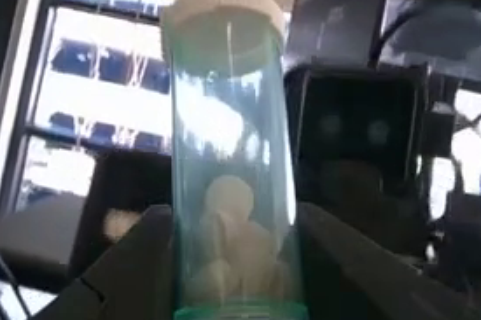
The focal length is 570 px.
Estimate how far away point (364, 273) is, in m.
0.07
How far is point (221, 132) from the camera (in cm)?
10.1
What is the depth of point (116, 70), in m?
3.49
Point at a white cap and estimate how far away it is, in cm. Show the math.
Pixel: (238, 55)
Edges: (163, 30), (285, 30)
Apparent size = 285 - 163 = 122 px
Actual size ≈ 2.4 cm
Depth = focal length × actual size / apparent size = 570 × 2.4 / 122 = 11.2 cm
